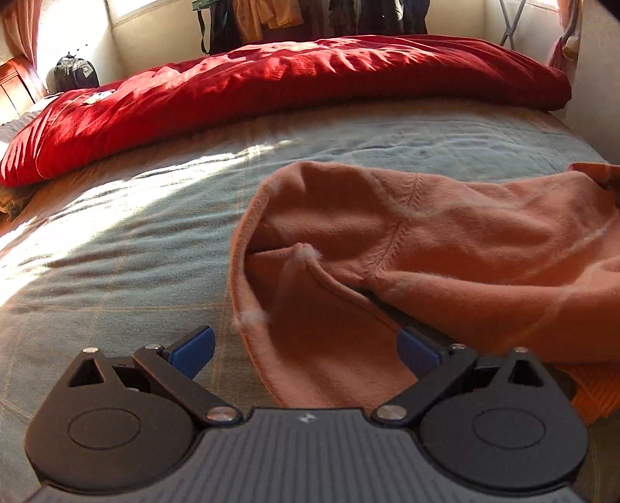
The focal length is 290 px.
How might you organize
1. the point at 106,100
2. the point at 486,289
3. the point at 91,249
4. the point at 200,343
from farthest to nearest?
1. the point at 106,100
2. the point at 91,249
3. the point at 486,289
4. the point at 200,343

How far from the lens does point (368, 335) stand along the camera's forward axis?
207 mm

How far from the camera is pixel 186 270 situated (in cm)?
28.8

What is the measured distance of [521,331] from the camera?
0.156 meters

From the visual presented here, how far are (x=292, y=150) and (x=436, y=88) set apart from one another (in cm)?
39.9

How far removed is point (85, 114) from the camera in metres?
0.516

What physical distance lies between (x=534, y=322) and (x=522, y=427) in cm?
14.6

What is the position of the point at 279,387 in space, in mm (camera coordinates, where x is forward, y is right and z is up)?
(173, -18, -81)

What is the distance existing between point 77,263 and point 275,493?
1.409 feet

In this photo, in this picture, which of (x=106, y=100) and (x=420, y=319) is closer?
(x=420, y=319)

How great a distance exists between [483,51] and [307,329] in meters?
0.874

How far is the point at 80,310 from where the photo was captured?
0.860 feet

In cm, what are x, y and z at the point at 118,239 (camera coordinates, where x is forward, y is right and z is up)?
(34.0, -26.2, 3.1)

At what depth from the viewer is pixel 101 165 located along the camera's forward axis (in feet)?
1.724

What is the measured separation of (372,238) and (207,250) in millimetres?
176

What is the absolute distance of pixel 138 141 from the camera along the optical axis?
51.8 centimetres

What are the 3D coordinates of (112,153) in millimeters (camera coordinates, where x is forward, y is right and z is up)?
(526, -453, 251)

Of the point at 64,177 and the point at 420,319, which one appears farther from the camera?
the point at 64,177

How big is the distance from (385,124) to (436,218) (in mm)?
297

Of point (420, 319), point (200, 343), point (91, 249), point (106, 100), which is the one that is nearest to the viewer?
point (200, 343)

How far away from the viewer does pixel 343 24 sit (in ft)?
4.387

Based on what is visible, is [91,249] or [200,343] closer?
[200,343]

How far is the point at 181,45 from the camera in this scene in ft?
5.172
